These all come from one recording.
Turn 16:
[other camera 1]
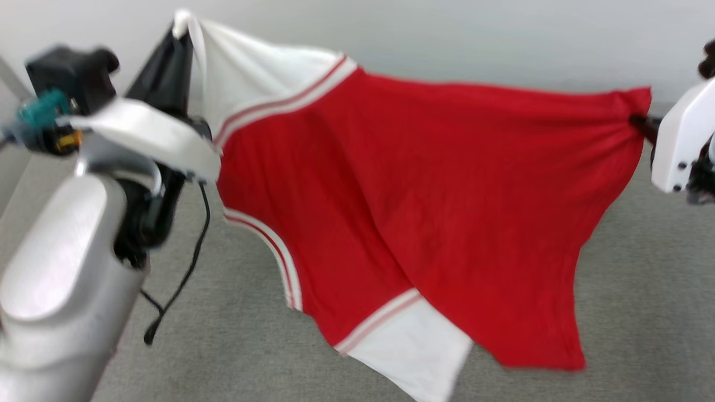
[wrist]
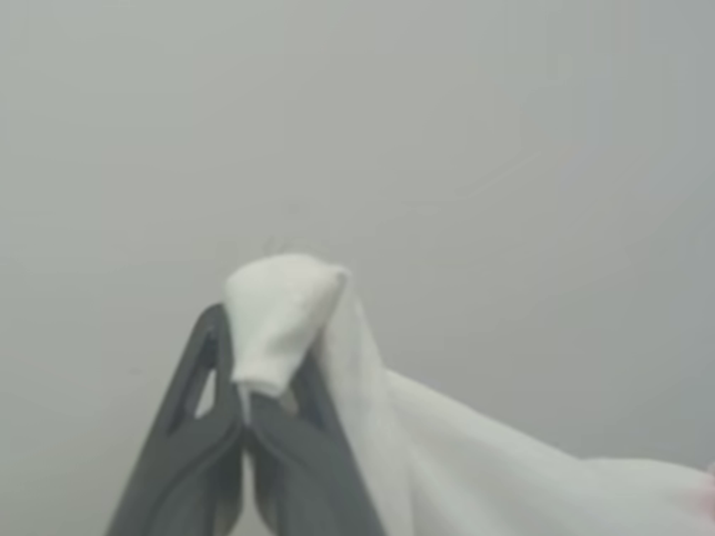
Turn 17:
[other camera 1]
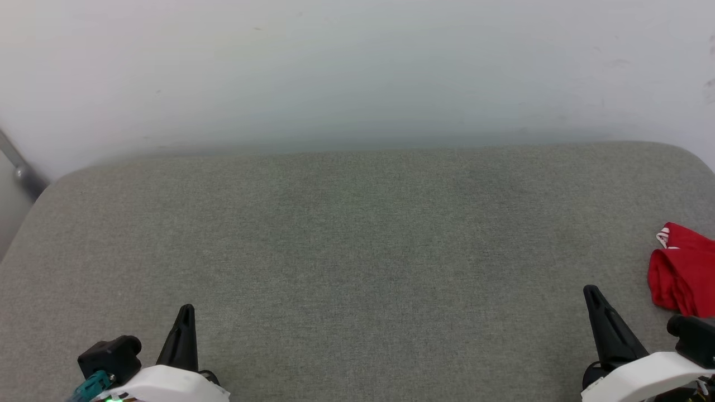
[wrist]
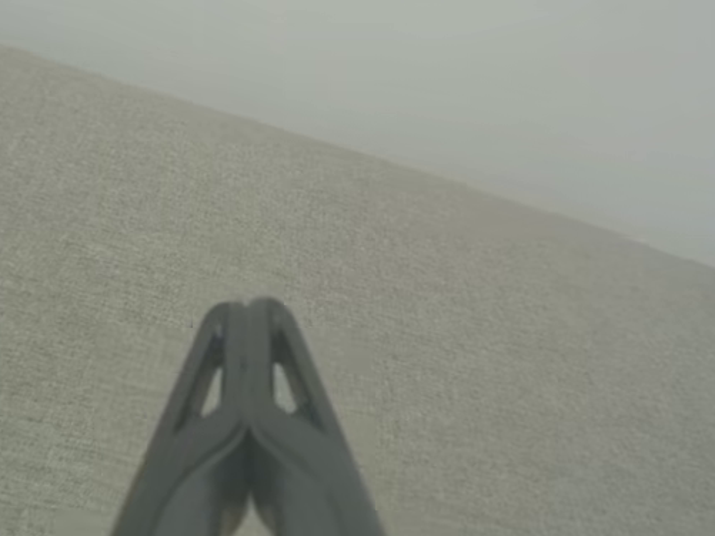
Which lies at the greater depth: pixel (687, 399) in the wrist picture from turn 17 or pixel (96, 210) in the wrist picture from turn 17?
pixel (687, 399) in the wrist picture from turn 17
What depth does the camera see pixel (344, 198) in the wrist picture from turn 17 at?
roughly 16.5 inches
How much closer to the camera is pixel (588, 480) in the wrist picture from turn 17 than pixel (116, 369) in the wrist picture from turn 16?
8.2 inches
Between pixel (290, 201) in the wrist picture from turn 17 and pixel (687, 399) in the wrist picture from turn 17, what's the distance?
roughly 9.1 inches
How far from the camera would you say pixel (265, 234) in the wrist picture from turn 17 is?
roughly 14.0 inches
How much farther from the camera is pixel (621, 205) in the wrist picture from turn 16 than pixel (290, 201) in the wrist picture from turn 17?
7.8 inches
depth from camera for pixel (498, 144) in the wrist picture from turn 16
roughly 21.5 inches
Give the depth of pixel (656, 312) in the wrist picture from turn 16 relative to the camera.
roughly 24.9 inches
